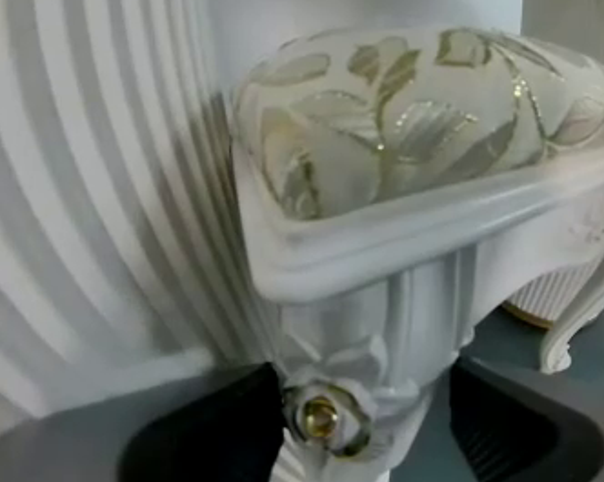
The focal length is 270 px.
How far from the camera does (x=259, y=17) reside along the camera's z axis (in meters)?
0.335

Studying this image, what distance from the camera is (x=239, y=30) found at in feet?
1.103

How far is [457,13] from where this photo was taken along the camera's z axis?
0.333 meters

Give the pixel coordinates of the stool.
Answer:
[455,122]

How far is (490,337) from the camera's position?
0.366 m

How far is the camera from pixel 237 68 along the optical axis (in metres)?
0.359
